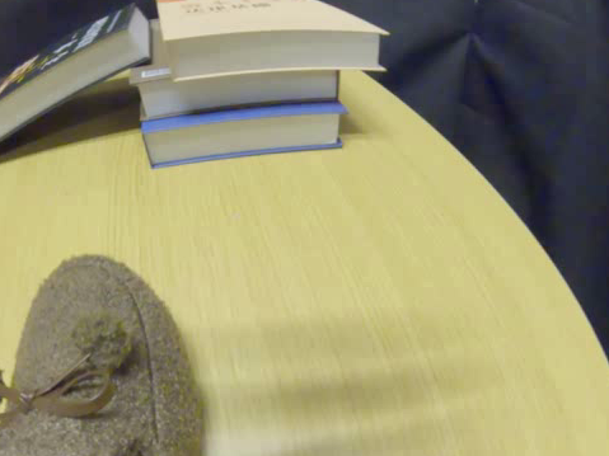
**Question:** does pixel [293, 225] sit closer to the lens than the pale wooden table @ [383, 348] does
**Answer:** nope

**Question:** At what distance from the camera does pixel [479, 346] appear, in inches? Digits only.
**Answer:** 8.5

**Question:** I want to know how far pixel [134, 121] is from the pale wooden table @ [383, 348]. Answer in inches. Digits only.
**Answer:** 13.0

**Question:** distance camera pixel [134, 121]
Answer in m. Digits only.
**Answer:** 0.374

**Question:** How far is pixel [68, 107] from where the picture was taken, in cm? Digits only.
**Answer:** 40.8

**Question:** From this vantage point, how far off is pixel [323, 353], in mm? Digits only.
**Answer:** 202

